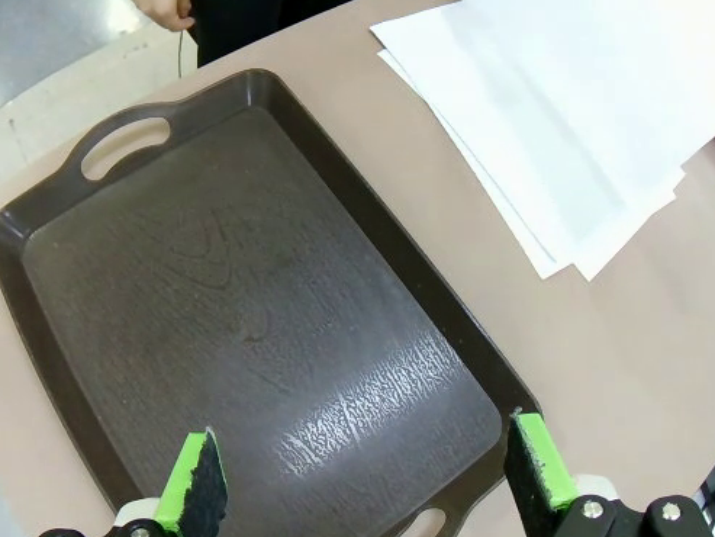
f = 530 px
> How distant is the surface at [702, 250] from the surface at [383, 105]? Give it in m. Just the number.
0.365
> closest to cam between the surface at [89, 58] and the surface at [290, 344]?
surface at [290, 344]
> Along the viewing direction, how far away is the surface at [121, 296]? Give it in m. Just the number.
0.372
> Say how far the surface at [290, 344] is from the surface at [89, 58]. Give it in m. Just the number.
1.567
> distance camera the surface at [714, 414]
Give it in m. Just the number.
0.412
